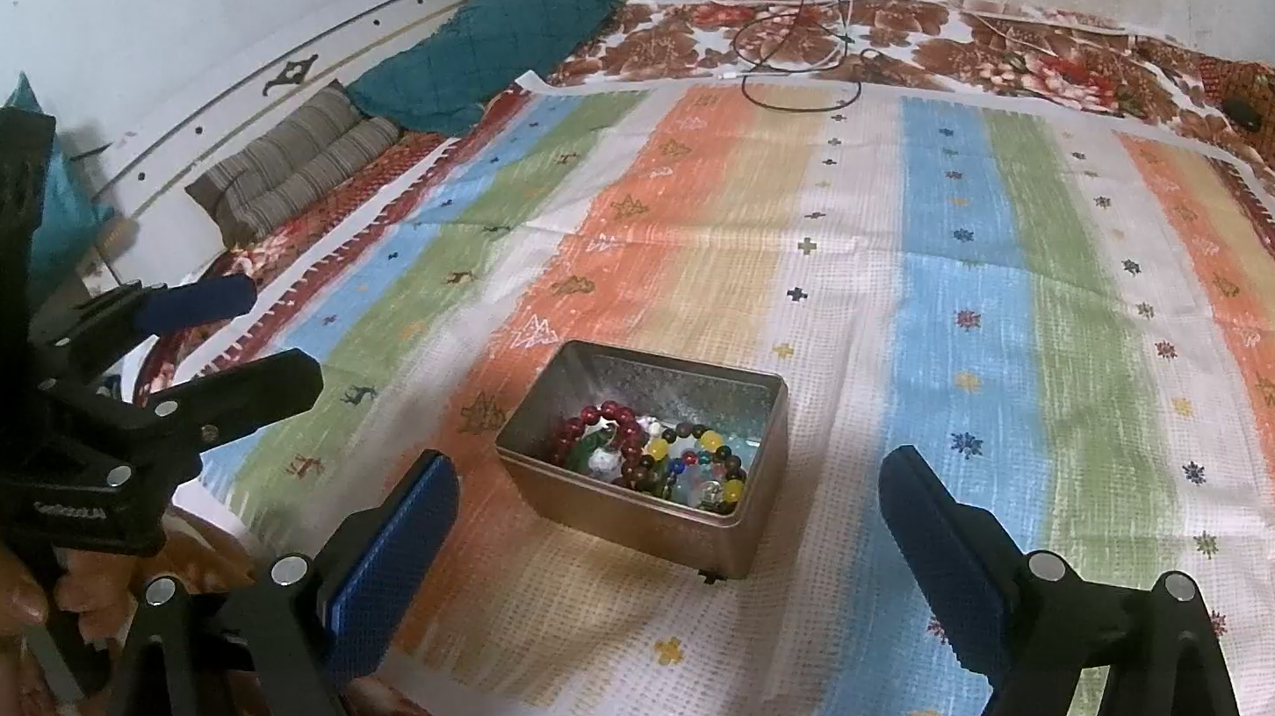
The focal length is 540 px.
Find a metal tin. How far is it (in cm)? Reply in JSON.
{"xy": [734, 401], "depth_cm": 31.3}
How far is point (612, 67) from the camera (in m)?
0.95
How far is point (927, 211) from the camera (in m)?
0.49
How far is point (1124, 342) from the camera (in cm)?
32.9
